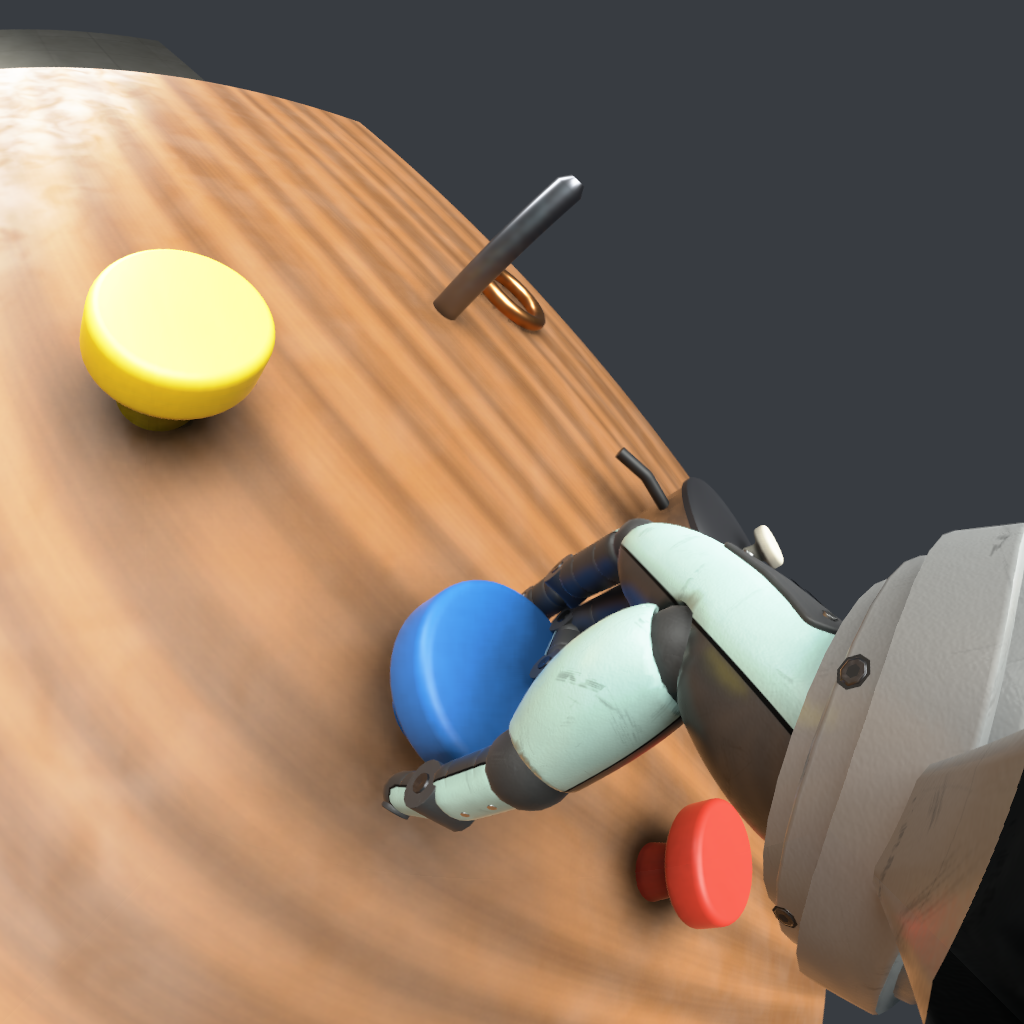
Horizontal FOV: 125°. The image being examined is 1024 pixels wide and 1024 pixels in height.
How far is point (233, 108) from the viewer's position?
268 millimetres

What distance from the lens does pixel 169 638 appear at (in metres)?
0.10

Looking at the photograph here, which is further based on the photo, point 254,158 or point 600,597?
point 254,158

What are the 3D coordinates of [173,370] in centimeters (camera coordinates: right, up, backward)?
(-8.8, 3.7, -9.6)

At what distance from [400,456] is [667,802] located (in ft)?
0.76

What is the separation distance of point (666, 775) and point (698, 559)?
208 mm

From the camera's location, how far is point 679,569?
0.277 ft

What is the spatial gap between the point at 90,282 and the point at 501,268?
255 mm

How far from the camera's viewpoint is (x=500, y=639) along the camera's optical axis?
0.444 feet

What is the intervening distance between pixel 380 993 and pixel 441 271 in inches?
17.82

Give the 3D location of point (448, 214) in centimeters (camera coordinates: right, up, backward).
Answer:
(-7.8, 36.5, -49.1)

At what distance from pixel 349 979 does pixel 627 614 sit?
12.8cm

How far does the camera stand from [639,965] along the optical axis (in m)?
0.14

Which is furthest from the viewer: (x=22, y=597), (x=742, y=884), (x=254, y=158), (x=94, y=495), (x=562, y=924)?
(x=254, y=158)

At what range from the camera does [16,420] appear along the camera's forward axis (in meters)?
0.08

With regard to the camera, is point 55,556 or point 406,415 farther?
point 406,415

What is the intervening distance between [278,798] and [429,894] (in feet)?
0.19

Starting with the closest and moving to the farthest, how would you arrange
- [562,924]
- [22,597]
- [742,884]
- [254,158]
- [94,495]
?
[22,597], [94,495], [562,924], [742,884], [254,158]

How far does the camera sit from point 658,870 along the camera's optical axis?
16.5 centimetres

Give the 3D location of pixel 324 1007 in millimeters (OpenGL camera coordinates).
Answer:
(-50, -132, -66)

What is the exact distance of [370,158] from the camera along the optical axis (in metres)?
0.42

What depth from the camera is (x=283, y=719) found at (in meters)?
0.11
